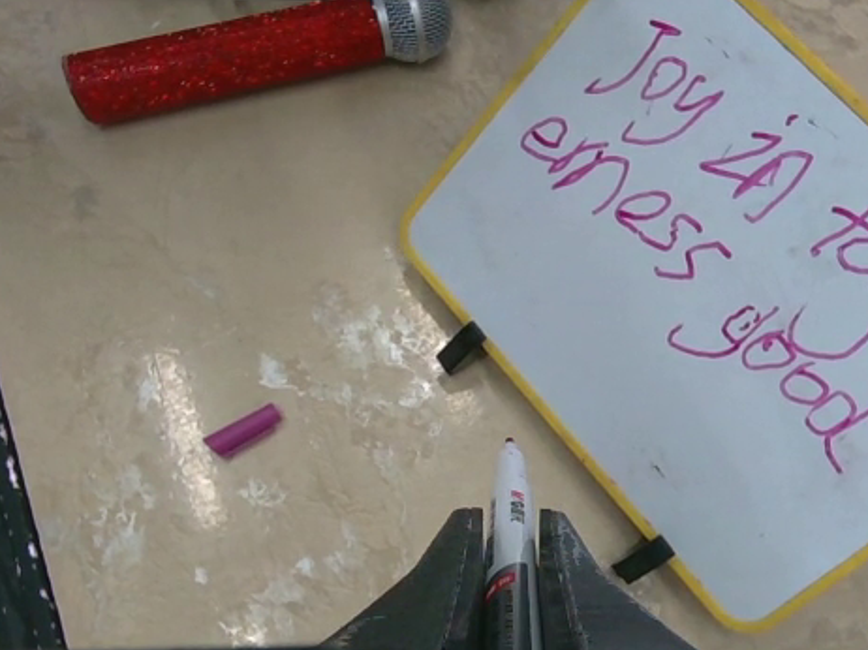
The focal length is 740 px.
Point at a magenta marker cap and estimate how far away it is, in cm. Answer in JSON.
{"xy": [262, 421], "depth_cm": 40.5}
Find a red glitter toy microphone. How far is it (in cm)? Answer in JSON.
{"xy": [190, 68], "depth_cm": 43.3}
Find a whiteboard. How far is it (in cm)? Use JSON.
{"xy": [765, 322], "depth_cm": 35.2}
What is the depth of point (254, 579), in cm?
38.8
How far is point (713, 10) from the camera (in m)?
0.34
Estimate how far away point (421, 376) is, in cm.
42.7
